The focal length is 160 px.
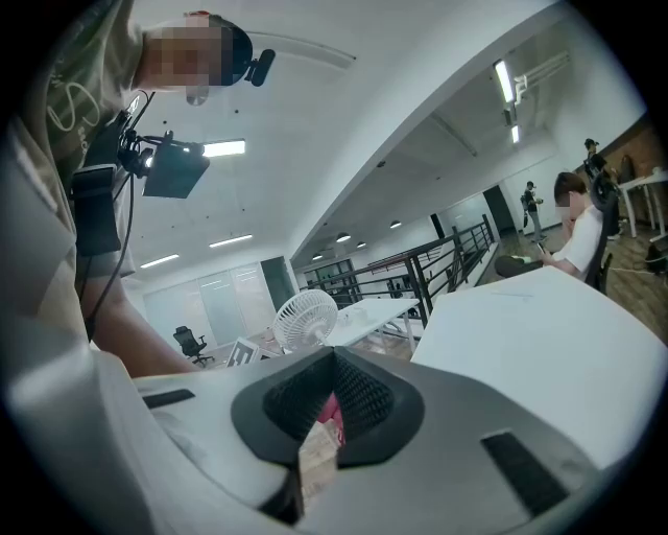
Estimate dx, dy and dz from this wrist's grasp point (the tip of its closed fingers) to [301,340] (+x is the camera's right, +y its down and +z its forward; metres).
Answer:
(-0.058, 0.096, 0.189)

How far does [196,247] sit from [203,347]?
315.6cm

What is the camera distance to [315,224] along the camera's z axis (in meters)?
3.070

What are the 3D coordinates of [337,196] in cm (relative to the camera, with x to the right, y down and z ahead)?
(6.4, -102.6, 221.9)

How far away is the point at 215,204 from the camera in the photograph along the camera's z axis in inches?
127.63

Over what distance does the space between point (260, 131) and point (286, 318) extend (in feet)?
9.816

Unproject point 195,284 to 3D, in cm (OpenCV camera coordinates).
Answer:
(-444.5, 60.5, 410.2)

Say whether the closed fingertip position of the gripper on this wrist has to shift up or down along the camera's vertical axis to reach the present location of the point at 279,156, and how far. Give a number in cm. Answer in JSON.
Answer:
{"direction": "up", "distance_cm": 220.1}

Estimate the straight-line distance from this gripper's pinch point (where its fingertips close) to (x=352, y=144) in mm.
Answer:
2196

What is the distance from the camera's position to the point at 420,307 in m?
1.548

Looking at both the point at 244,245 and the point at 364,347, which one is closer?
the point at 364,347

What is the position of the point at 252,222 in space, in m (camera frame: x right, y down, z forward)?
(-2.677, -1.450, 4.744)

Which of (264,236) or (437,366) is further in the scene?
(264,236)

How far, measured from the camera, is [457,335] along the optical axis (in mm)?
375

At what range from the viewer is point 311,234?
360.8 centimetres

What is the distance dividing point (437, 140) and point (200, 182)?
5423 mm

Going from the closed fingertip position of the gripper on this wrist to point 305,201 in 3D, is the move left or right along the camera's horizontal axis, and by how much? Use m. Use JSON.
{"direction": "left", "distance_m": 0.608}

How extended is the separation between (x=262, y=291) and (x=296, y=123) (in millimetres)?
4685

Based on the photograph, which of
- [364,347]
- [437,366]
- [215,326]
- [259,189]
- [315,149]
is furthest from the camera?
[215,326]

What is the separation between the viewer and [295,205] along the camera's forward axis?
3.776 meters

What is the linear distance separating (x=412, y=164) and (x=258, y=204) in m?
4.462

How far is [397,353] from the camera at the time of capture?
4.839 ft

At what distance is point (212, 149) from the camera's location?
1.239 meters

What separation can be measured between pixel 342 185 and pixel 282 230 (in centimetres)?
387.6

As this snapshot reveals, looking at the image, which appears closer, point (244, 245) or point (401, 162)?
point (401, 162)

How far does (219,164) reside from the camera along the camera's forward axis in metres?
2.232

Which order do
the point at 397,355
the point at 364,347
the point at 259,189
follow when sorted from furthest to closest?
the point at 259,189, the point at 364,347, the point at 397,355
